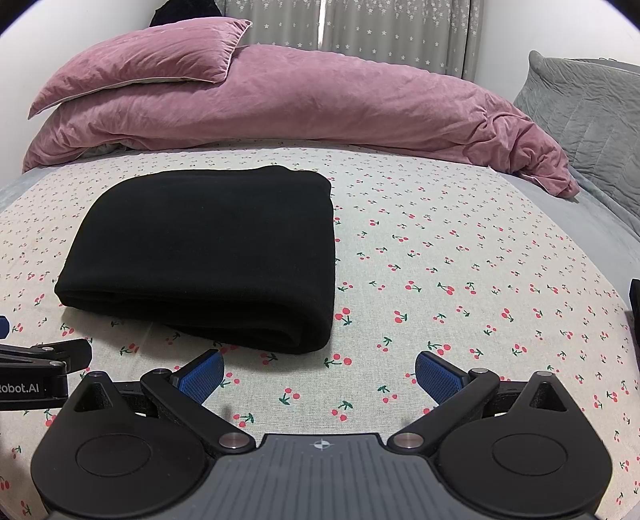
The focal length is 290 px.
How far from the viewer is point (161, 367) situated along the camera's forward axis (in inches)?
6.87

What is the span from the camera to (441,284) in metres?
0.265

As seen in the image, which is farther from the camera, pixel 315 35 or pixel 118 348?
pixel 315 35

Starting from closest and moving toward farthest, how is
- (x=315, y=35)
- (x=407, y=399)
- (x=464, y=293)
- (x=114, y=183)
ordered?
(x=407, y=399), (x=464, y=293), (x=114, y=183), (x=315, y=35)

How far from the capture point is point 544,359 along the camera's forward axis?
0.644 ft

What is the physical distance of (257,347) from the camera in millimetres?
192

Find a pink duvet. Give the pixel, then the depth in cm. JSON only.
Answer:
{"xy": [300, 108], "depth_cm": 54.7}

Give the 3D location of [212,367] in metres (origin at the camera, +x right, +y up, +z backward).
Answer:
(-0.045, -0.036, -0.111)

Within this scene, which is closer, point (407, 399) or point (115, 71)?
point (407, 399)

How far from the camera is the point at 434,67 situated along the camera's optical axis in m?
1.787

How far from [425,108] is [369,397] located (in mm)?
663

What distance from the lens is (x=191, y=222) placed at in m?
0.222

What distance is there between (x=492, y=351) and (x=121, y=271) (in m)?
0.283

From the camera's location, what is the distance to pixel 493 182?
1.831 feet

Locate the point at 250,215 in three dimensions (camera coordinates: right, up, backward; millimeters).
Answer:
(-62, 56, -246)

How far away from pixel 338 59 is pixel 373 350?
726 mm

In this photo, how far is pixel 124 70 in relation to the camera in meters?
0.454

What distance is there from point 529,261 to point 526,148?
1.793 ft
